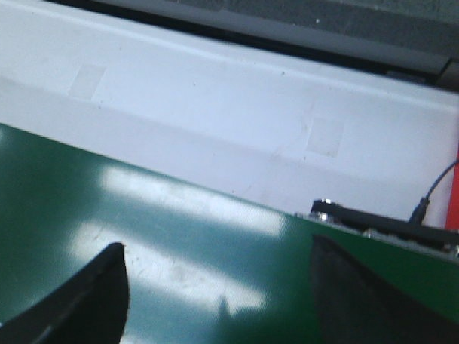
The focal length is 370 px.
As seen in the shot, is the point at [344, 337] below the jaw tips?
Yes.
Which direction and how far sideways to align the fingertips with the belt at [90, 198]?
About 10.5 cm left, I think.
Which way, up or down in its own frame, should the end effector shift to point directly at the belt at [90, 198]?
The gripper should go down.
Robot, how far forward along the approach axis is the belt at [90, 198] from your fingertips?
The belt at [90, 198]: 17.1 cm.
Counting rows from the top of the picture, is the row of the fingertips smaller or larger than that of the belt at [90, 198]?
The row number is larger for the fingertips.
